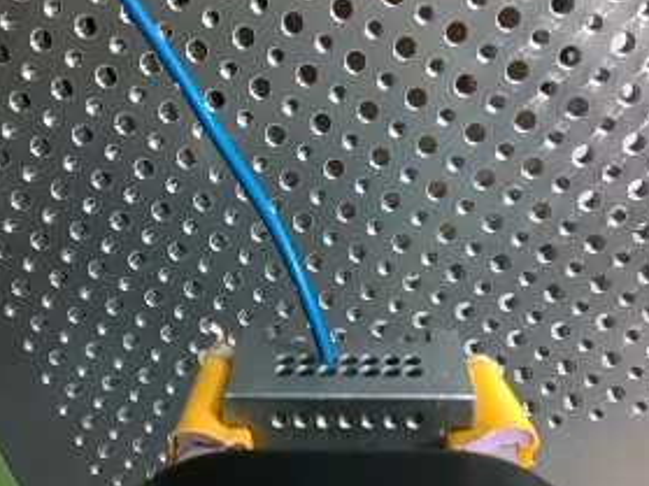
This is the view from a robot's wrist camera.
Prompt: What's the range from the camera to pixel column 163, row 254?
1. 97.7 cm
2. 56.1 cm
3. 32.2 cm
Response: 3

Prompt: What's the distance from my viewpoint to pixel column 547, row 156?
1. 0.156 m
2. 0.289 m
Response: 2

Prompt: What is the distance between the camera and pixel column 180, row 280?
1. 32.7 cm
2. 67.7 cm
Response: 1

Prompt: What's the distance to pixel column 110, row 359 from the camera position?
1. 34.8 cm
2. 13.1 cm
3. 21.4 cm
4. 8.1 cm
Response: 1

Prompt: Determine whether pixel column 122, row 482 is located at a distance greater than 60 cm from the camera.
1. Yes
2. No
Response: 2

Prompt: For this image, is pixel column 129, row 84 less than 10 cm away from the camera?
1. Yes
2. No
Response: 2

